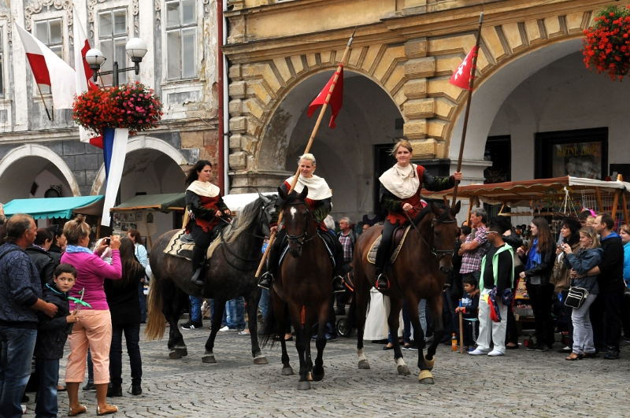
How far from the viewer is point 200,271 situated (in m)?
11.8

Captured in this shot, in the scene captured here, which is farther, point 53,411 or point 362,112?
point 362,112

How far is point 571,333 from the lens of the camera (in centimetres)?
1192

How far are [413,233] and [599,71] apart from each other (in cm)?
547

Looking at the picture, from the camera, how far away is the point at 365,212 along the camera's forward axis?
2181 cm

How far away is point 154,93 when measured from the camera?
20922 millimetres

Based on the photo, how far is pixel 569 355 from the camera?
37.6 ft

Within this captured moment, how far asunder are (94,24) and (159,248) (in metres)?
11.0

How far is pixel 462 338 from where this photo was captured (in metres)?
12.0

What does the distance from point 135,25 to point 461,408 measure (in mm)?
15644

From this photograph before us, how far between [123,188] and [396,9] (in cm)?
921

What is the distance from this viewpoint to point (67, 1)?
22469 mm

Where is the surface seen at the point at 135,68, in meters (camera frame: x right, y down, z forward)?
(-3.30, -2.57, 17.41)

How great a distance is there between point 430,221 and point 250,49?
10542mm

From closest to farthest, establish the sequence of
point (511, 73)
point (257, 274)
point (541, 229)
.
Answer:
1. point (257, 274)
2. point (541, 229)
3. point (511, 73)

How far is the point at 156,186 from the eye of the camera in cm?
2412

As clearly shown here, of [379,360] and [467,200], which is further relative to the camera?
[467,200]

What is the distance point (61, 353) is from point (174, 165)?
16831 mm

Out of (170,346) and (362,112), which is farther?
(362,112)

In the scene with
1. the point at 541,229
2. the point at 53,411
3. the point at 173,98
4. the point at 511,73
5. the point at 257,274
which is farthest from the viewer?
the point at 173,98

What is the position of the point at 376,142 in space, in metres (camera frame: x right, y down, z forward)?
(1.39, -1.51, 21.62)

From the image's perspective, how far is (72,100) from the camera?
20125 mm

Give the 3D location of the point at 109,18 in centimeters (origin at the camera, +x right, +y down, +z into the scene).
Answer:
(-475, -440, 2191)
